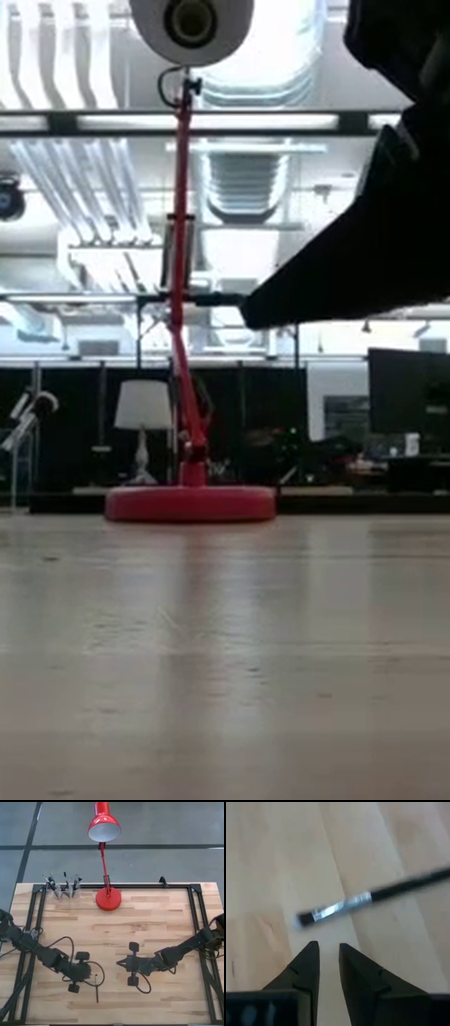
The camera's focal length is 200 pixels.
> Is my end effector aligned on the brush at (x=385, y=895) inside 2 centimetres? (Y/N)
N
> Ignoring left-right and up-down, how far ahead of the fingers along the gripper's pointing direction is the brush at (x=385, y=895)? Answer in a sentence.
The brush at (x=385, y=895) lies ahead of the gripper tips, along the gripper axis, by 3.8 centimetres.
